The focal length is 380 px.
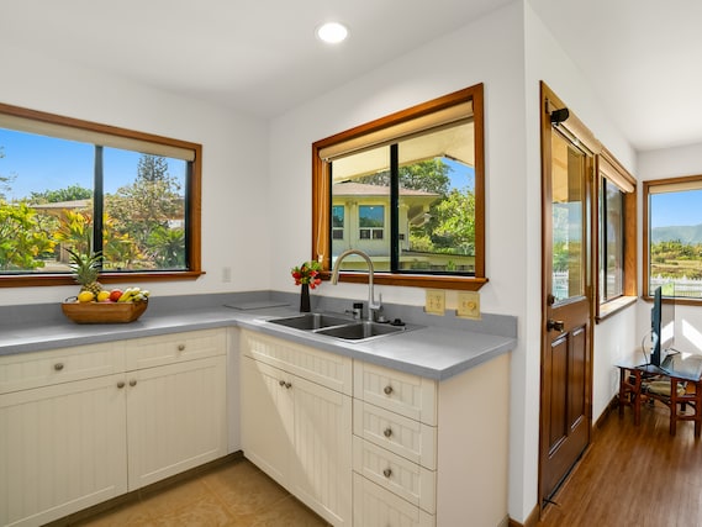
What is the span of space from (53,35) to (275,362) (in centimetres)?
210

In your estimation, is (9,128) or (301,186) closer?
(9,128)

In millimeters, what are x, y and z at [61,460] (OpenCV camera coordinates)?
(-1371, 933, 1806)

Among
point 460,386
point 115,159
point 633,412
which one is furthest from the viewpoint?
point 633,412

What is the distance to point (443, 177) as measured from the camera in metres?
2.22

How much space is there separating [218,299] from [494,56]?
2393mm

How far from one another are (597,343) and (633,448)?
0.72 m

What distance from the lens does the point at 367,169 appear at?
2.60 meters

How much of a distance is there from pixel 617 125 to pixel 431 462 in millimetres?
3500

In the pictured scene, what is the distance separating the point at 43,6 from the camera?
1802 millimetres

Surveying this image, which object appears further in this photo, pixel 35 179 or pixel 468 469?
pixel 35 179

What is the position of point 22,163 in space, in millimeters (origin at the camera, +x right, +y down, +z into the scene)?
(-1902, -580, 2215)

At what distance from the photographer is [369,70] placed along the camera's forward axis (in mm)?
2372

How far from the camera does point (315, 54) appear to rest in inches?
86.8

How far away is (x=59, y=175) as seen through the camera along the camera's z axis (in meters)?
2.33

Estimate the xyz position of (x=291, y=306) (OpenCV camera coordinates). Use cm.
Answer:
(-45, 33, 292)

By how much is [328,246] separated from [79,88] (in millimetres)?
1818

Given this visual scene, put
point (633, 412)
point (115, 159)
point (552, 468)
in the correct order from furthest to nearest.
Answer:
point (633, 412) > point (115, 159) > point (552, 468)

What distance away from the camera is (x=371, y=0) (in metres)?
1.73

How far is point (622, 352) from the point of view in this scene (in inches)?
139

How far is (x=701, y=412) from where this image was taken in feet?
9.30

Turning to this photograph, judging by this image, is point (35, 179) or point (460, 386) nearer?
point (460, 386)

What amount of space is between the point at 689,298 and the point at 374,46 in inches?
172
